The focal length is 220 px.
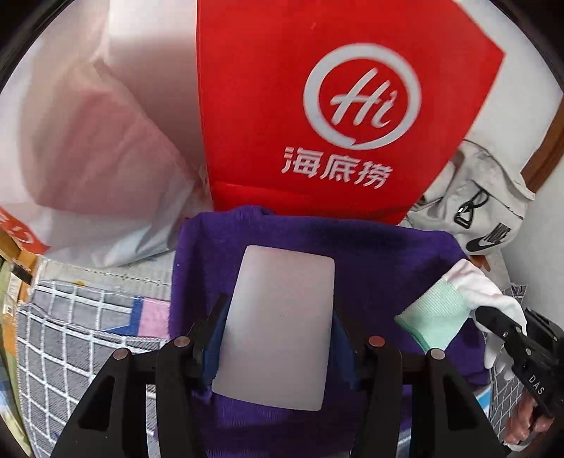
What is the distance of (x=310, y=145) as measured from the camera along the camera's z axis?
0.494 ft

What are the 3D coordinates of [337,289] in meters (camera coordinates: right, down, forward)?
(0.058, 0.044, 0.207)

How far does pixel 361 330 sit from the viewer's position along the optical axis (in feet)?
0.28

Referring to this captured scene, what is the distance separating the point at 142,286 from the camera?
180 millimetres

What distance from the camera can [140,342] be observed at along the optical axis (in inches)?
6.02

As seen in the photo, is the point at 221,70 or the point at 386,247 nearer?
the point at 221,70

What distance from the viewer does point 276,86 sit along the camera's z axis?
0.362 ft

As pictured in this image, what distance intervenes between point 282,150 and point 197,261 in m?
0.11

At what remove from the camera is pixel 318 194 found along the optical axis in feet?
0.65

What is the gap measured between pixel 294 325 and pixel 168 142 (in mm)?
174

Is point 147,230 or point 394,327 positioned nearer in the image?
point 147,230

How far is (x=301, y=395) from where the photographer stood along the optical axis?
0.08 meters

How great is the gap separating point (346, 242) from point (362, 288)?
51 millimetres

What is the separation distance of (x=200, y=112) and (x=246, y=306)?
13.5 centimetres

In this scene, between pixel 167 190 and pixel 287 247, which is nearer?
pixel 167 190

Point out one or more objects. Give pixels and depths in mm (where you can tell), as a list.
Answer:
- glove (469, 292)
- grey checked bedcover (71, 335)
- red paper bag (317, 106): 121 mm
- purple towel (388, 261): 231 mm
- white plastic bag (88, 141)

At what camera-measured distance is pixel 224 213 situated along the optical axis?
0.625 ft

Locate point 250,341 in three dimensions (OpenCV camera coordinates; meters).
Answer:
(-0.013, 0.045, 0.092)
